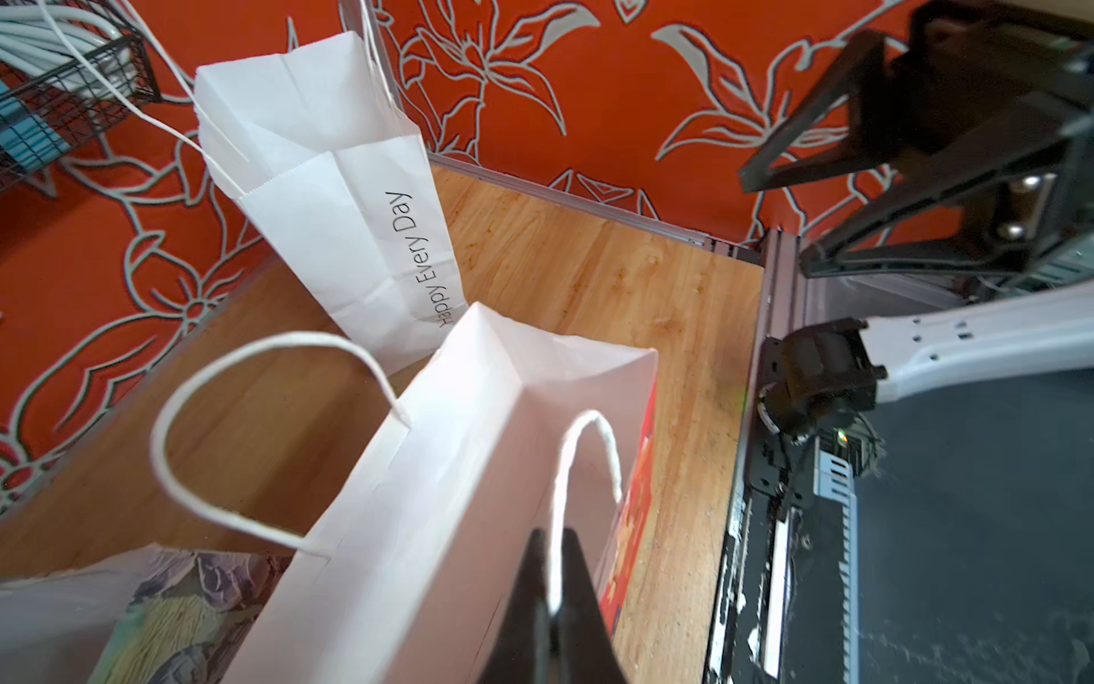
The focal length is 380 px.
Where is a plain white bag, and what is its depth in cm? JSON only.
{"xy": [305, 131], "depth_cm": 42.9}
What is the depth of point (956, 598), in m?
0.383
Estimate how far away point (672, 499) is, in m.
0.427
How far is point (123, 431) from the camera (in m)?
0.456
